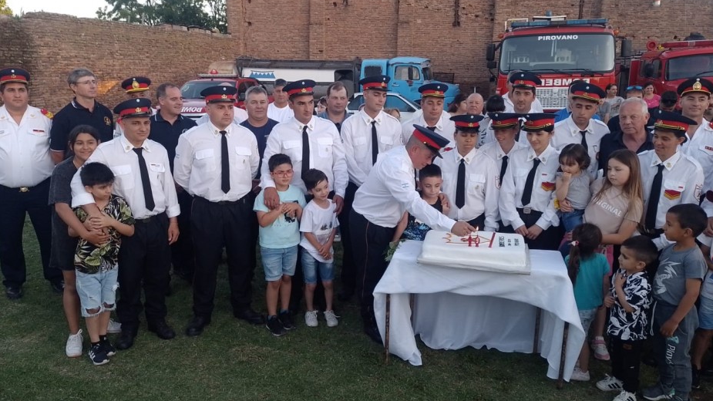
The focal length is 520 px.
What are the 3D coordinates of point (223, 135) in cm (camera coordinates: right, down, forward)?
(-112, -55, 439)

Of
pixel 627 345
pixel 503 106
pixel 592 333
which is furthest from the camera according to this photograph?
pixel 503 106

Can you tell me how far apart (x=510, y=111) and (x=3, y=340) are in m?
5.54

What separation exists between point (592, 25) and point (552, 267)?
934cm

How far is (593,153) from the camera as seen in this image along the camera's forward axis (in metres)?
4.64

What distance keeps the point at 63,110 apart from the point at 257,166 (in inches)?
73.9

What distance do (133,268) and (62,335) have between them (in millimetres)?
973

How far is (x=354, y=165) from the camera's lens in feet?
16.8

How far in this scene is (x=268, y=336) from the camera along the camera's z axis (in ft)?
14.5

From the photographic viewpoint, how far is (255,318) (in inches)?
183

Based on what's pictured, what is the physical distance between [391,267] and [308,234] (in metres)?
1.08

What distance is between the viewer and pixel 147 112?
3977 millimetres

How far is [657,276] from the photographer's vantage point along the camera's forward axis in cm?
354

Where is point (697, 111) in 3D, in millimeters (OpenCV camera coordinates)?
(3007, -786, 4668)

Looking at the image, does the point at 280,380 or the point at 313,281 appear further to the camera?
the point at 313,281

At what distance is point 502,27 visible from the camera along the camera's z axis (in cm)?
2130

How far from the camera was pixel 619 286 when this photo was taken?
11.6ft

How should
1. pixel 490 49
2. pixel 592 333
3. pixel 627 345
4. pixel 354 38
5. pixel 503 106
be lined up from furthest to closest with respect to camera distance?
pixel 354 38 > pixel 490 49 > pixel 503 106 > pixel 592 333 > pixel 627 345

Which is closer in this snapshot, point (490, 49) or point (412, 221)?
point (412, 221)

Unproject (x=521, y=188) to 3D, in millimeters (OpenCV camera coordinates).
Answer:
(1335, -98, 4269)

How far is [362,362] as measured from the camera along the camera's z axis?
402 cm

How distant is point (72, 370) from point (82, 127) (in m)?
1.83

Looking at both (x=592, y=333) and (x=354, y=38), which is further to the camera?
(x=354, y=38)
